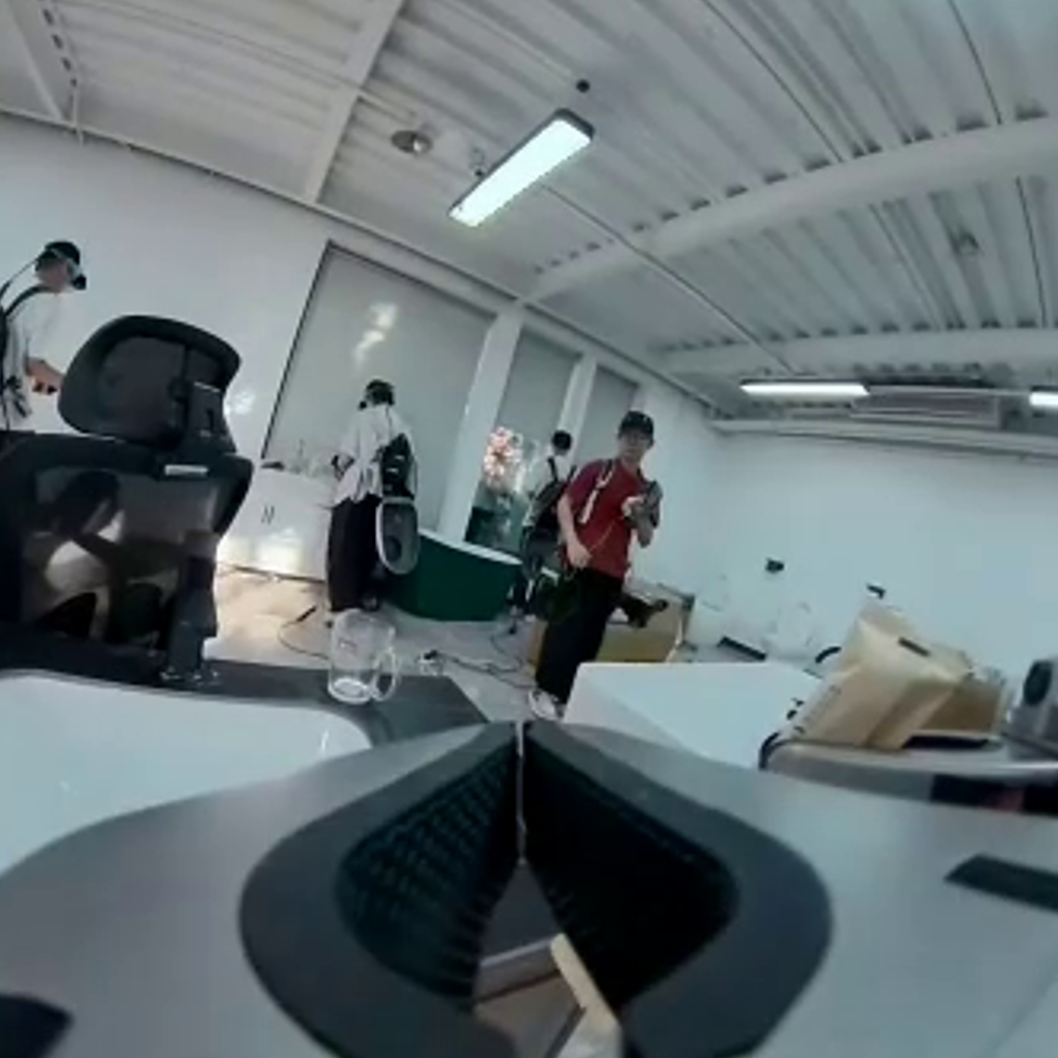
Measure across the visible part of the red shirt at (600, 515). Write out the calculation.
Physical span ≈ 51.5 cm
Edges: (589, 563), (614, 461)
Span in the image = √((614 - 589)² + (563 - 461)²) = 105 px
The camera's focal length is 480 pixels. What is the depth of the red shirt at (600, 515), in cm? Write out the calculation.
Depth = focal length × physical span / span in the image = 480 × 51.5 / 105 = 235.4 cm
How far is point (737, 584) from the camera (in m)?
4.805
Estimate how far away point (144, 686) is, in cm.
45.5
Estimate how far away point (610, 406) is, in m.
4.864
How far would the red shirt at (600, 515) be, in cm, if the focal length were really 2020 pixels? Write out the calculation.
Depth = focal length × physical span / span in the image = 2020 × 51.5 / 105 = 990.8 cm
